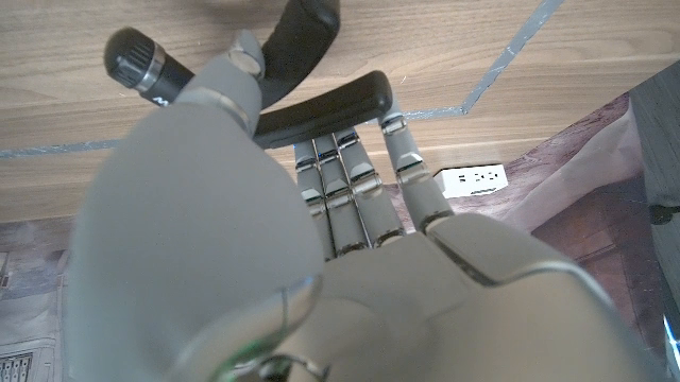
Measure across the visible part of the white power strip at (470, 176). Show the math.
Physical size ≈ 6.0 cm
Opposite edges: (470, 166), (472, 195)
Size in the image = sqrt((472 - 470)^2 + (195 - 166)^2) = 29 px
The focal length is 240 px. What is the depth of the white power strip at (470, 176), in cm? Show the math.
Distance = focal length * physical size / size in the image = 240 * 6.0 / 29 = 49.7 cm
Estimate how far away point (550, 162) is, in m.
0.512
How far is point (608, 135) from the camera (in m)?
0.454
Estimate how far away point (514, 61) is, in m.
0.240
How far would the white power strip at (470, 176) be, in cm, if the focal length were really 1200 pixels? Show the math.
Distance = focal length * physical size / size in the image = 1200 * 6.0 / 29 = 248.3 cm
